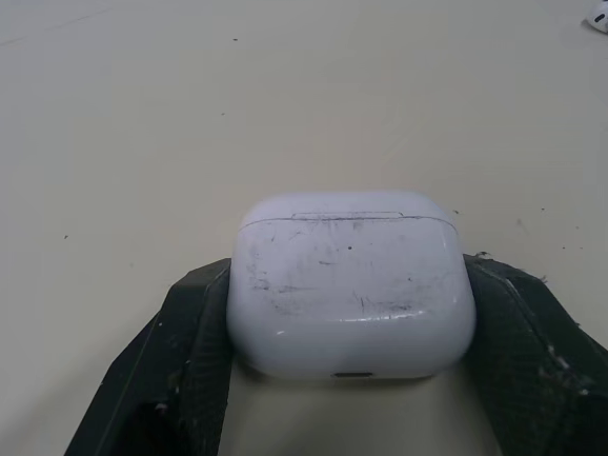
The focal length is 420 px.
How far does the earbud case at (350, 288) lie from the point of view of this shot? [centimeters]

Close to 8 cm.

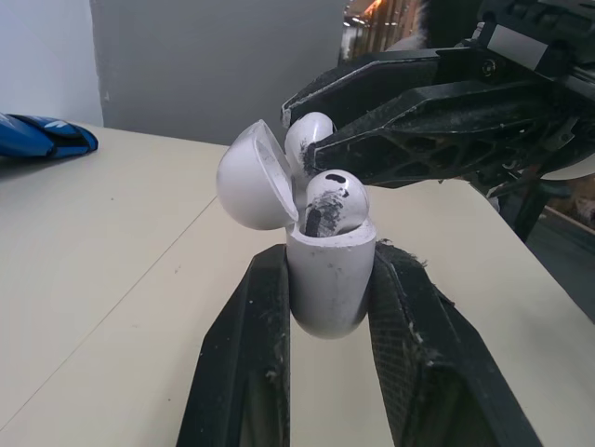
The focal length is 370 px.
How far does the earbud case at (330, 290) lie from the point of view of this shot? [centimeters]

Close to 8 cm.

